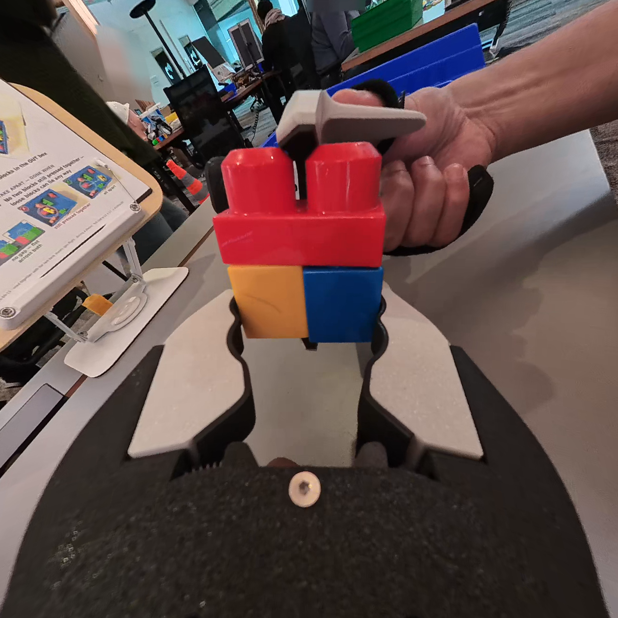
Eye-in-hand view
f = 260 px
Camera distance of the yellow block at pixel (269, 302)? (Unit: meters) about 0.111 m
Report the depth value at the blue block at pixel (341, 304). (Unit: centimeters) about 10.8 cm
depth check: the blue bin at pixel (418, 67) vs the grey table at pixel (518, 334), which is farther the blue bin
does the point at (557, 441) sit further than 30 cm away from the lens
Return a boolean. false
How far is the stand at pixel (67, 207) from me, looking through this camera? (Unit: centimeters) about 34.0 cm
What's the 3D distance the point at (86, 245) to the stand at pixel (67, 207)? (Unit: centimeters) about 6.8 cm
